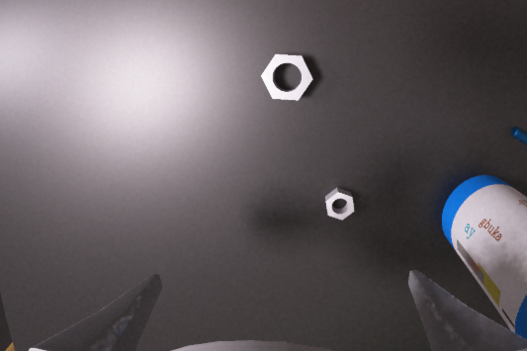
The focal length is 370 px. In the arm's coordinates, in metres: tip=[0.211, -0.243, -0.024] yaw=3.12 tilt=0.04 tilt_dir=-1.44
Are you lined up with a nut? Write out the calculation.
Nut: pixel (343, 211)
Spot straight below the gripper: (288, 217)
Gap right in the picture: about 0.027 m
Gap up in the picture: about 0.005 m
Picture right, in the arm's axes = (cos(yaw), sin(yaw)) = (cos(3.12), sin(3.12)) = (-1.000, 0.022)
Picture up, in the arm's axes = (-sin(yaw), cos(yaw)) = (-0.022, -1.000)
Move = gap right * picture right + gap up * picture up = 0.027 * (-1.000, 0.022) + 0.005 * (-0.022, -1.000) = (-0.027, -0.004) m
Target = tip + move = (0.211, -0.243) + (-0.027, -0.004) = (0.184, -0.247) m
Length of the move = sqrt((-0.027)^2 + (-0.004)^2) = 0.027 m
Lined up (within 0.02 m)? 0.027 >= 0.02, so no
